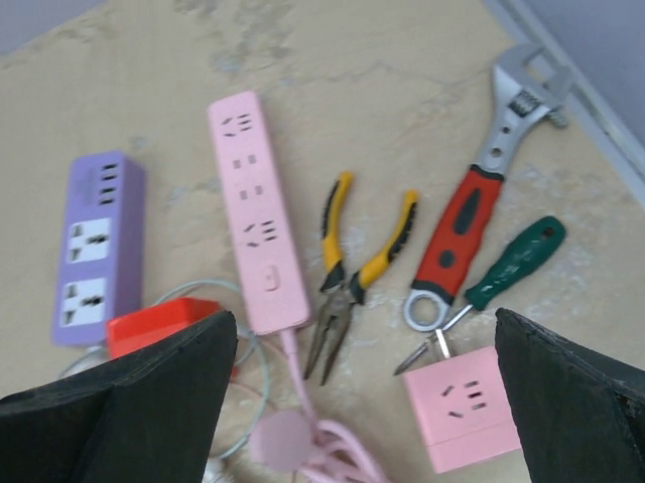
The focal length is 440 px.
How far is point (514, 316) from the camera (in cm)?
13.2
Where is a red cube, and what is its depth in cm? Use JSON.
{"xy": [150, 323], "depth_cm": 27.9}
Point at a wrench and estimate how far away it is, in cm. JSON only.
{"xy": [482, 192], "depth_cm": 33.0}
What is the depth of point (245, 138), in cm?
35.2
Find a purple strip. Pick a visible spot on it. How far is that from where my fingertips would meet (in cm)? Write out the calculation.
Where the fingertips would meet: pixel (363, 325), depth ≈ 14.8 cm
Purple strip: pixel (95, 247), depth ≈ 33.7 cm
Ahead = object depth - fingertip depth = 33.7 - 14.8 = 18.9 cm
Right of the fingertips ≈ -21.1 cm
Down from the fingertips ≈ -2.6 cm
Distance = √(ahead² + right² + down²) = √(18.9² + (-21.1)² + (-2.6)²) = 28.4 cm
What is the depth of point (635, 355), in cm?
30.1
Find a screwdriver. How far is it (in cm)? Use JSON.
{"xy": [513, 262], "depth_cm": 30.7}
